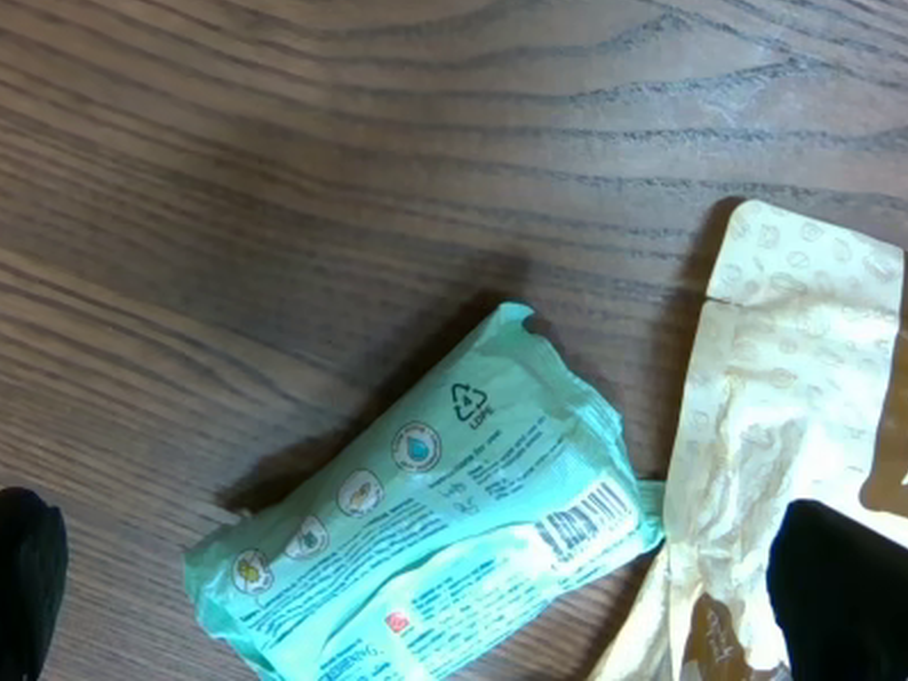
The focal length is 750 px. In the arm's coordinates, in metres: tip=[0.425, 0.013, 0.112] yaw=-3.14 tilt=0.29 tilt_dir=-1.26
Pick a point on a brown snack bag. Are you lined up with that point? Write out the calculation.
Brown snack bag: pixel (904, 398)
Going straight down, the gripper lands at: (441, 315)
Gap right in the image ~ 0.110 m
Gap up in the image ~ -0.008 m
Image right, in the arm's axes = (cos(yaw), sin(yaw)) = (cos(-3.14), sin(-3.14)) = (-1.000, -0.002)
Image up, in the arm's axes = (-sin(yaw), cos(yaw)) = (0.002, -1.000)
Move = gap right * image right + gap up * image up = 0.110 * (-1.000, -0.002) + (-0.008) * (0.002, -1.000) = (-0.110, 0.008) m
New position = tip + move = (0.425, 0.013) + (-0.110, 0.008) = (0.315, 0.021) m
Length of the move = sqrt((-0.110)**2 + 0.008**2) = 0.110 m
Lined up (within 0.02 m)? 0.110 >= 0.02, so no
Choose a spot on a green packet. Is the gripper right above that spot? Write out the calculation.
Green packet: pixel (479, 506)
Going straight down, the gripper lands at: (441, 315)
Gap right in the image ~ 0.011 m
Gap up in the image ~ -0.045 m
Image right, in the arm's axes = (cos(yaw), sin(yaw)) = (cos(-3.14), sin(-3.14)) = (-1.000, -0.002)
Image up, in the arm's axes = (-sin(yaw), cos(yaw)) = (0.002, -1.000)
Move = gap right * image right + gap up * image up = 0.011 * (-1.000, -0.002) + (-0.045) * (0.002, -1.000) = (-0.011, 0.045) m
New position = tip + move = (0.425, 0.013) + (-0.011, 0.045) = (0.414, 0.058) m
Length of the move = sqrt((-0.011)**2 + 0.045**2) = 0.046 m
Lined up (within 0.02 m)? 0.046 >= 0.02, so no
